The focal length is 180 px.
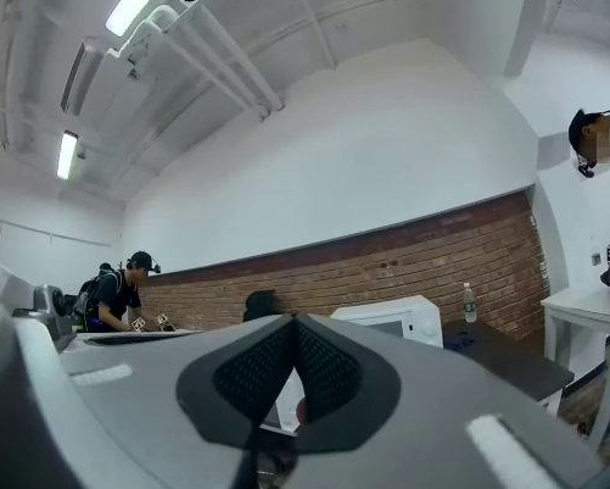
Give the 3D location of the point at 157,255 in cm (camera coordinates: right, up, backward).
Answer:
(-200.0, -19.2, -210.1)

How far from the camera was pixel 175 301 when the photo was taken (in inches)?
79.51

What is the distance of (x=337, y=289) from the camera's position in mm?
1264

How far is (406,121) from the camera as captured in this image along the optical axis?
1046 mm

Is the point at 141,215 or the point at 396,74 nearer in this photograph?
the point at 396,74

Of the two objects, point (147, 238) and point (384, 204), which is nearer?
point (384, 204)

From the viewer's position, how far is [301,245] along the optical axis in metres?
1.268

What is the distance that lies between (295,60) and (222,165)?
4.358 ft

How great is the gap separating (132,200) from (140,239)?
141.9 cm

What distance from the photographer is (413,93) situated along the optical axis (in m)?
1.026

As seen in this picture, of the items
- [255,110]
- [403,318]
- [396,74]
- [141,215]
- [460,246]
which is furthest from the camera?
[141,215]

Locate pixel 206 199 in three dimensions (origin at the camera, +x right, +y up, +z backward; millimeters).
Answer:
(-1056, 468, -1775)

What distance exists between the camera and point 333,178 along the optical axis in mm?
1227

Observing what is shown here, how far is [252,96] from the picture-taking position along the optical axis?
136.9 cm

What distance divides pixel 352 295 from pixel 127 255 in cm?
402.2

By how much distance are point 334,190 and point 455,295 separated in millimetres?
1041

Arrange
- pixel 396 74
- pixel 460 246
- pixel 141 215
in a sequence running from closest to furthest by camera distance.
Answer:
pixel 460 246, pixel 396 74, pixel 141 215

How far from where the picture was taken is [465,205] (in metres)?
0.882

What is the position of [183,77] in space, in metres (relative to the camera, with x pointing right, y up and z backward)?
(-1.270, 1.711, -1.229)

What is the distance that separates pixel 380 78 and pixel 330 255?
1550mm

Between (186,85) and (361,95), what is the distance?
5.956 ft

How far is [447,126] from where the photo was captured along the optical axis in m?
0.924

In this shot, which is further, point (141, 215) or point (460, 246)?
point (141, 215)
